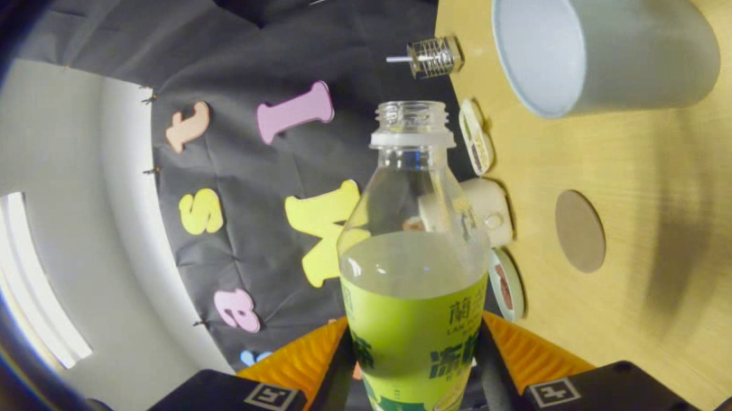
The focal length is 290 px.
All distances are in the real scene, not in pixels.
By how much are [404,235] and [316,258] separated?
34.12 inches

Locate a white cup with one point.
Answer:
[608, 43]

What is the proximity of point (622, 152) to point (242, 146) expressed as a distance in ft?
3.327

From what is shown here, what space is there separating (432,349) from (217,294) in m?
1.216

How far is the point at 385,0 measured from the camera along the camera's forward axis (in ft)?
2.407

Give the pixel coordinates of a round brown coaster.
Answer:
(580, 231)

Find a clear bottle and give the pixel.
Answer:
[414,269]

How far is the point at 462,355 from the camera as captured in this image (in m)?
0.103

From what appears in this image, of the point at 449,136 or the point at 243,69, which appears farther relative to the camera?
the point at 243,69

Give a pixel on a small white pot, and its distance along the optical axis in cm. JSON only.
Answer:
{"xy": [490, 210], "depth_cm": 44.6}

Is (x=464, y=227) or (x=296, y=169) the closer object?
(x=464, y=227)

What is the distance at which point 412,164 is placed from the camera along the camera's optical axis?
0.325 feet

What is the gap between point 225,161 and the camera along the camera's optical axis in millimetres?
951

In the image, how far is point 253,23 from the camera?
0.800m

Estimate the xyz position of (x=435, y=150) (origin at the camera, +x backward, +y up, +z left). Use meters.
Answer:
(-0.099, 0.022, -0.024)

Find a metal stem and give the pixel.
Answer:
(398, 59)

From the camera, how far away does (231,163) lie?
94.6 cm

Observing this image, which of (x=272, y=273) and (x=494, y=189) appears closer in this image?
(x=494, y=189)

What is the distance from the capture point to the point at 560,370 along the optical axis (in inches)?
2.65

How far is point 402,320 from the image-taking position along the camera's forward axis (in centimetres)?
9.4

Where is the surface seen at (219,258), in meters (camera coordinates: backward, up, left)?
(-1.017, -0.236, 0.580)

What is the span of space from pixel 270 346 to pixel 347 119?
3.445 feet
